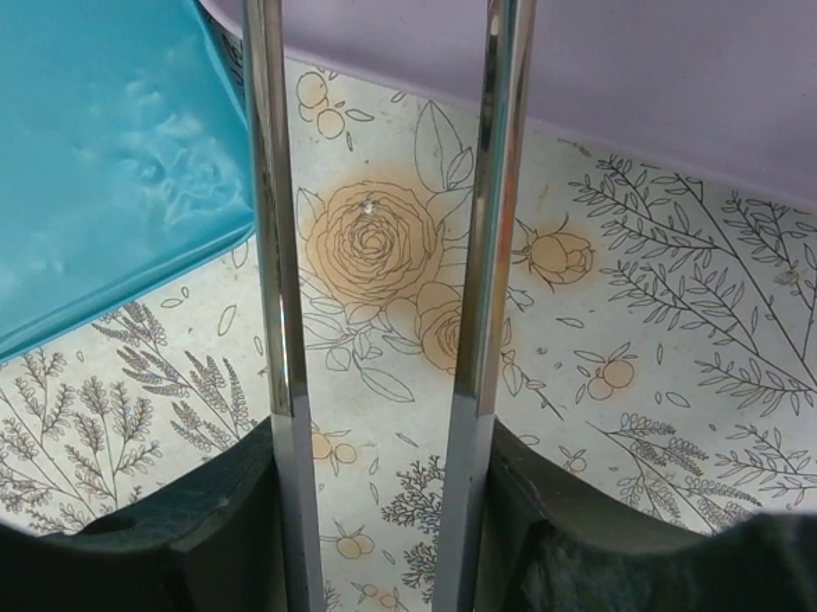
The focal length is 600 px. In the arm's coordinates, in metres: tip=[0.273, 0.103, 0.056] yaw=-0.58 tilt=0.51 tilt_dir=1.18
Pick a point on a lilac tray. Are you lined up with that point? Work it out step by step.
Lilac tray: pixel (795, 98)
Going straight down, the gripper lands at: (401, 337)
Offset right in the picture ≈ 0.104 m
Offset up in the picture ≈ 0.073 m
Picture right, in the arm's axes = (cos(yaw), sin(yaw)) = (cos(-0.58), sin(-0.58)) = (0.836, -0.548)
Picture up, in the arm's axes = (-sin(yaw), cos(yaw)) = (0.548, 0.836)
Move = offset right × picture right + offset up × picture up = 0.104 × (0.836, -0.548) + 0.073 × (0.548, 0.836) = (0.127, 0.004) m
New position = tip + move = (0.273, 0.103) + (0.127, 0.004) = (0.400, 0.107) m
Distance to move = √(0.127² + 0.004²) = 0.127 m
Lined up (within 0.02 m)? 0.127 ≥ 0.02, so no
